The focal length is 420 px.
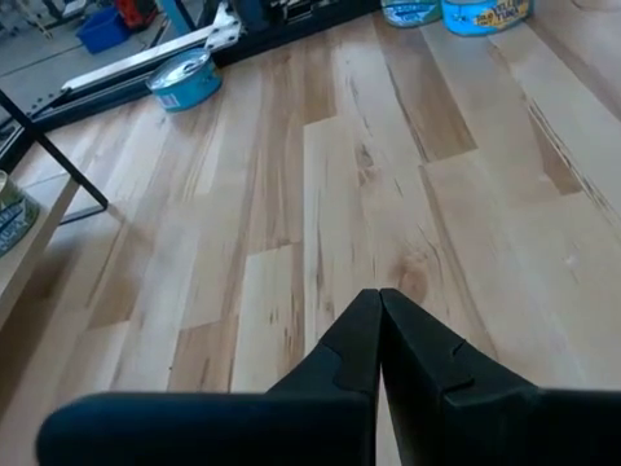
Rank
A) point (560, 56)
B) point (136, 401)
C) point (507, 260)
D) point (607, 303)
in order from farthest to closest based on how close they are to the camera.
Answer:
point (560, 56) → point (507, 260) → point (607, 303) → point (136, 401)

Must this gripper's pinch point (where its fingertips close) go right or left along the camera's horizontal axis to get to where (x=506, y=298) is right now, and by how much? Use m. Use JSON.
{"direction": "right", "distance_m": 0.082}

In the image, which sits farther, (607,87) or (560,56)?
(560,56)

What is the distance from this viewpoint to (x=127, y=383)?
266mm

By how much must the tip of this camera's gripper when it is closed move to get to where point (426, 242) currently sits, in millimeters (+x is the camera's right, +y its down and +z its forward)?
(52, -14, 143)

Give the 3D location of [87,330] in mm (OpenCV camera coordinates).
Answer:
(-160, 71, 314)

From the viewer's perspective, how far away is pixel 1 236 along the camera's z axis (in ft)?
1.087

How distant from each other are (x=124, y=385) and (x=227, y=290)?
8.3cm

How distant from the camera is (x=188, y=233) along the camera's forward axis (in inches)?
13.65

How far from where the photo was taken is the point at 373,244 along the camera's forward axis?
0.873 feet

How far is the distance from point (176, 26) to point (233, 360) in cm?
163.3

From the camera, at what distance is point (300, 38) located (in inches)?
20.94

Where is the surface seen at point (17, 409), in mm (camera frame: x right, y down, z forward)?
(-190, 115, 286)

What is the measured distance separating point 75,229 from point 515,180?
38.8 centimetres

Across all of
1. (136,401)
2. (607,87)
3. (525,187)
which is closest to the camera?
(136,401)

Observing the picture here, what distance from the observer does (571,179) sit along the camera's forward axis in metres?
0.241

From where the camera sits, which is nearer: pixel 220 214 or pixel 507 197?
pixel 507 197

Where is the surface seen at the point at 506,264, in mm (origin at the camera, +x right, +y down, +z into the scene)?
(107, 17, 220)

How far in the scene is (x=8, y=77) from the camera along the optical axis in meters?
4.604

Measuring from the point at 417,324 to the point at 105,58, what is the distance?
4.708 meters

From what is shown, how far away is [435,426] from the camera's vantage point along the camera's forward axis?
0.061 m

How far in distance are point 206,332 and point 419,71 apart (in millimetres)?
292

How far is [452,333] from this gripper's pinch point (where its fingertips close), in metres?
0.033

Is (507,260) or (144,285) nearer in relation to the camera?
(507,260)

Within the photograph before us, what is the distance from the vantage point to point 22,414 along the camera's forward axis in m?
0.282

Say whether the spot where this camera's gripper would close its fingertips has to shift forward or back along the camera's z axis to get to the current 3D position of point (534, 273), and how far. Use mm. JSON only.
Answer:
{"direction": "forward", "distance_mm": 102}

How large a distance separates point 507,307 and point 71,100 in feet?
2.257
